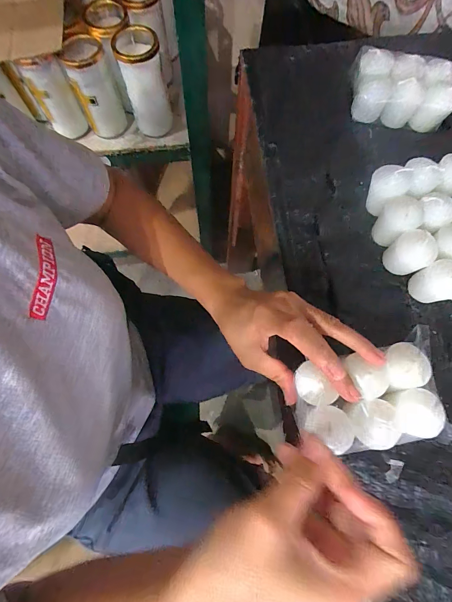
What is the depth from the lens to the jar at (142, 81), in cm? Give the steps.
Edges: (129, 25), (164, 136)
Physical span across the view ≈ 19.2 cm
Span in the image = √((164 − 129)² + (136 − 25)²) = 116 px
Focal length ≈ 310 px
Distance = focal length × physical span / span in the image = 310 × 19.2 / 116 = 51.3 cm
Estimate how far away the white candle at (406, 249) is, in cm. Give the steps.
Edges: (383, 266), (435, 239)
Physical span across the view ≈ 5.9 cm
Span in the image = √((435 − 383)² + (266 − 239)²) = 59 px
Distance = focal length × physical span / span in the image = 310 × 5.9 / 59 = 31.0 cm
